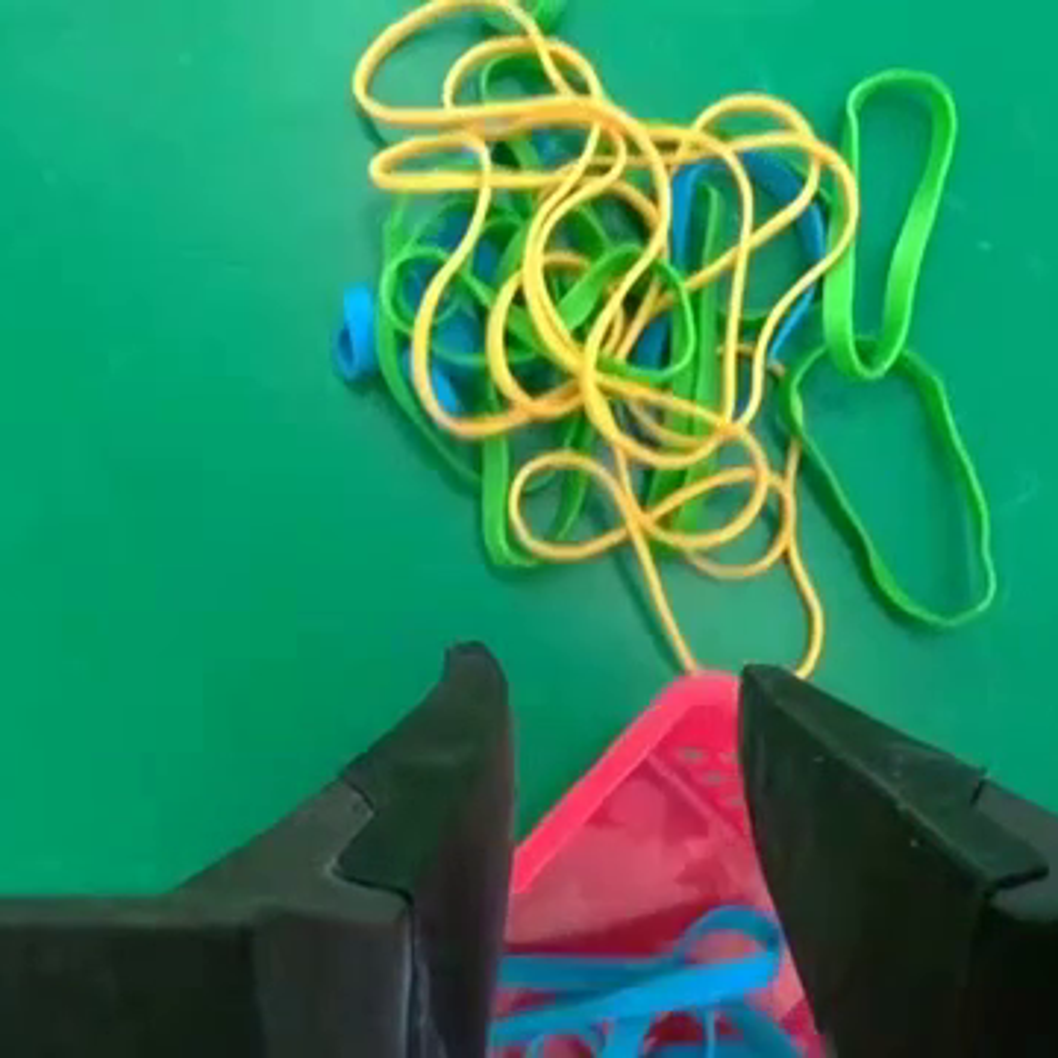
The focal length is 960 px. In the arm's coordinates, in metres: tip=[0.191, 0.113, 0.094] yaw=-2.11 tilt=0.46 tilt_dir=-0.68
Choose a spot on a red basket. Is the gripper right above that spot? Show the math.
Red basket: at (618, 865)
Going straight down, the gripper lands at: (557, 662)
Offset right in the picture ≈ 0.013 m
Offset up in the picture ≈ -0.043 m
Picture right, in the arm's axes = (cos(yaw), sin(yaw)) = (cos(-2.11), sin(-2.11)) = (-0.513, -0.858)
Picture up, in the arm's axes = (-sin(yaw), cos(yaw)) = (0.858, -0.513)
Move = offset right × picture right + offset up × picture up = 0.013 × (-0.513, -0.858) + (-0.043) × (0.858, -0.513) = (-0.044, 0.011) m
New position = tip + move = (0.191, 0.113) + (-0.044, 0.011) = (0.147, 0.124) m
Length of the move = √((-0.044)² + 0.011²) = 0.045 m
Lined up (within 0.02 m)? 0.045 ≥ 0.02, so no
